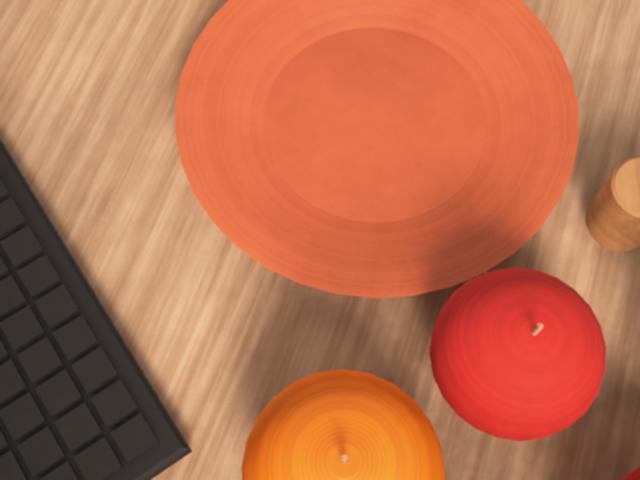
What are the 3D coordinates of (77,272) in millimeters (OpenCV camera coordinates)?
(-121, 16, 398)

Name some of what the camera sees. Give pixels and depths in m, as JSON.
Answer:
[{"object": "plate", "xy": [377, 137], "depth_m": 0.434}]

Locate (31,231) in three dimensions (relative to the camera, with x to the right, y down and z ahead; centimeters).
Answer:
(-14.5, -0.4, 40.3)

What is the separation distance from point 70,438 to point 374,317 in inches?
6.08

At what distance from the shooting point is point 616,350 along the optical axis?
1.291 ft

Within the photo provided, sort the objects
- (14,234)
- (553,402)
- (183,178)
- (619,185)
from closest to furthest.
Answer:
(553,402), (619,185), (14,234), (183,178)

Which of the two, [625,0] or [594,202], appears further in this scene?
[625,0]

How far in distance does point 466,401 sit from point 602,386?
91 mm

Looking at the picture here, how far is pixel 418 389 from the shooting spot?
1.273ft

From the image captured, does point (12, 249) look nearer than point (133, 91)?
Yes

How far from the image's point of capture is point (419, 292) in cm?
38.6

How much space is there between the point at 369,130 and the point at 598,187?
0.13 metres

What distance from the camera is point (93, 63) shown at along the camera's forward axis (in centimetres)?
45.9

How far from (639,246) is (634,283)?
0.068 ft

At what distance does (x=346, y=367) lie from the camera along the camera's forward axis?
0.39 m

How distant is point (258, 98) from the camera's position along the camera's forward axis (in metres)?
0.44

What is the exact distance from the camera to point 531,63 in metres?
0.44

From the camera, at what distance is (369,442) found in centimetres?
30.4
